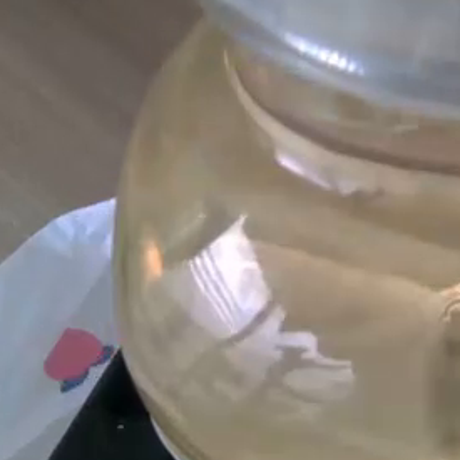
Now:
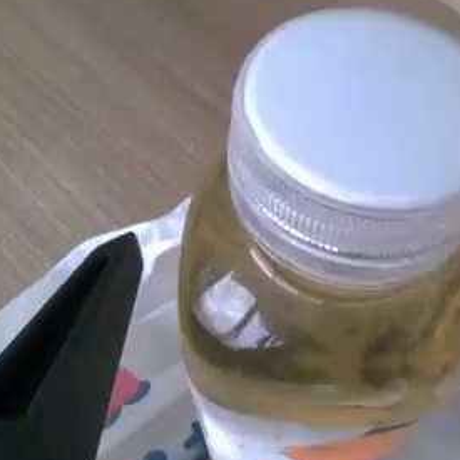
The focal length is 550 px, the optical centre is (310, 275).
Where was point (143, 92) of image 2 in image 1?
[94, 124]
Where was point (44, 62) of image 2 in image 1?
[7, 99]
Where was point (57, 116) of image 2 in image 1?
[21, 145]
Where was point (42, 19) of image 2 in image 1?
[3, 61]
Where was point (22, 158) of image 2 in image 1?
out of view
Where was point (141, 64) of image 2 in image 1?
[92, 100]
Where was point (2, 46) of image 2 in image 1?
out of view
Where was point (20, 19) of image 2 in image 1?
out of view
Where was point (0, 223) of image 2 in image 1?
out of view
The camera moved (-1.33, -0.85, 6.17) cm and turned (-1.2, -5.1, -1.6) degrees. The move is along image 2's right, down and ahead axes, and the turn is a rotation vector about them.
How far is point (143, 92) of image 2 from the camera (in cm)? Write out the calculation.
In image 1: (94, 124)
Lens distortion: small
Without the rotation = (94, 124) rotated by (1.2, 5.1, 1.6) degrees = (152, 111)
Parallax in y = 111 - 92 = 19 px
Pixels from centre = 111 - 275 = -164 px
Depth = (focal length * move down - pixels from centre * move ahead) / parallax = (550 * (-0.85) - (-164) * 6.17) / 19 = (-467.5 - (-1011.88)) / 19 = 544.38 / 19 = 28.7 cm
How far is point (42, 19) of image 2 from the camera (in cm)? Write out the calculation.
In image 1: (3, 61)
Lens distortion: small
Without the rotation = (3, 61) rotated by (1.2, 5.1, 1.6) degrees = (68, 50)
Parallax in y = 50 - 19 = 31 px
Pixels from centre = 50 - 275 = -225 px
Depth = (focal length * move down - pixels from centre * move ahead) / parallax = (550 * (-0.85) - (-225) * 6.17) / 31 = (-467.5 - (-1388.25)) / 31 = 920.75 / 31 = 29.7 cm
